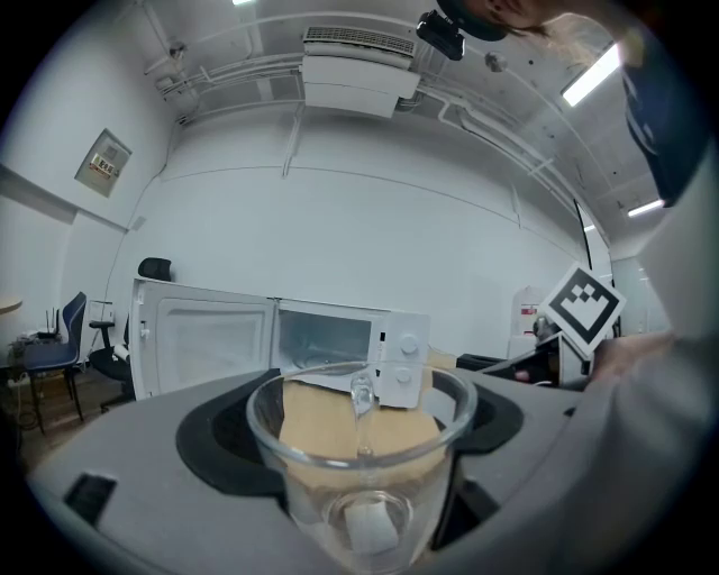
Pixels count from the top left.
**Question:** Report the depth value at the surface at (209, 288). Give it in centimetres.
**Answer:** 111.0 cm

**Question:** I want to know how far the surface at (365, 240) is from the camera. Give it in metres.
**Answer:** 1.319 m

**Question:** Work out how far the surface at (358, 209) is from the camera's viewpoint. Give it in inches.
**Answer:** 52.8 in

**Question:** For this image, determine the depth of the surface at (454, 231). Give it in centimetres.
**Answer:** 143.6 cm

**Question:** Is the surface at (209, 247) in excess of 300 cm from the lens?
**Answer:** No

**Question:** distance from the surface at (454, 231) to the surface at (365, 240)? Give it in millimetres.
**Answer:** 869 mm

